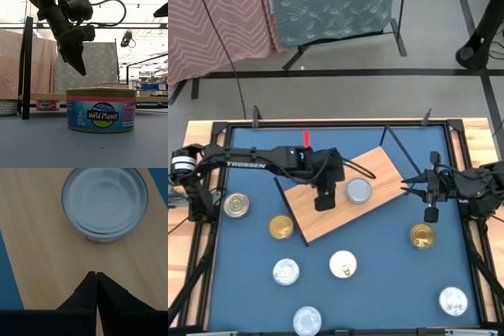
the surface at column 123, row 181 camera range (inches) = 6
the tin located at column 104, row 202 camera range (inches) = 6
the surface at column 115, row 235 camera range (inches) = 6
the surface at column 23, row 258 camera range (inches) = 7
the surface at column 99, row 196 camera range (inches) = 6
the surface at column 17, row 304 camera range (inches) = 9
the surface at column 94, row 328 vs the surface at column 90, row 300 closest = surface at column 94, row 328
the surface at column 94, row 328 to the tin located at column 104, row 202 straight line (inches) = 6
